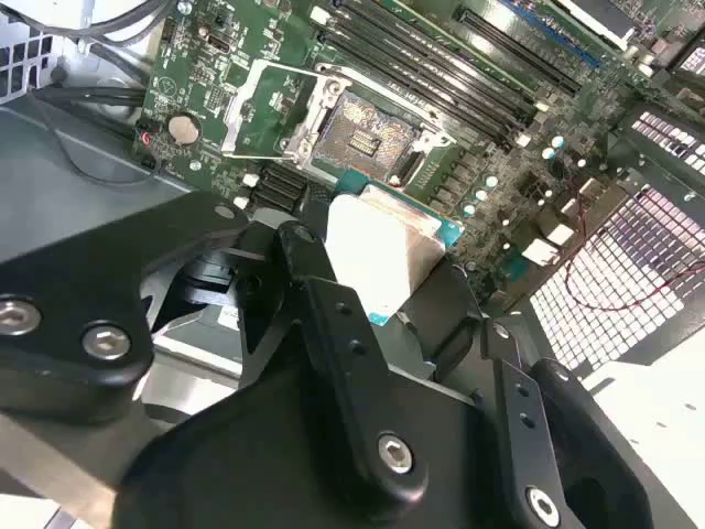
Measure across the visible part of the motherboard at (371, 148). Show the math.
Physical size ≈ 33.2 cm
Endpoints: (134, 148), (607, 148)
Size in the image = 607 - 134 = 473 px
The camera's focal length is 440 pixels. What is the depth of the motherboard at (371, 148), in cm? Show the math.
Depth = focal length * physical size / size in the image = 440 * 33.2 / 473 = 30.9 cm
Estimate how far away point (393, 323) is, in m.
0.333
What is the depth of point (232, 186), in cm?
32.6
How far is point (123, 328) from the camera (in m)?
0.062
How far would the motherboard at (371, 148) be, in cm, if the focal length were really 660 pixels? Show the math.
Depth = focal length * physical size / size in the image = 660 * 33.2 / 473 = 46.3 cm
